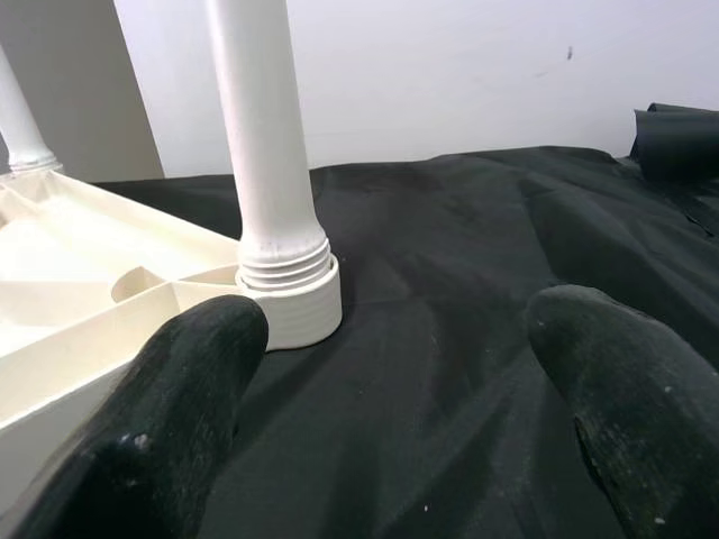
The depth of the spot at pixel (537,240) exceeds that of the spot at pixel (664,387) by 26.2 centimetres.
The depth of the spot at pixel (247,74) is 19.9 centimetres.
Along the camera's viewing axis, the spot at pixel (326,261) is 24.3 centimetres out.
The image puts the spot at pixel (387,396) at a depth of 20.2 centimetres.
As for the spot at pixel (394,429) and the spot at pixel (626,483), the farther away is the spot at pixel (394,429).
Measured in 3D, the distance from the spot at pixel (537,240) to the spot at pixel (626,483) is 27.7 centimetres.
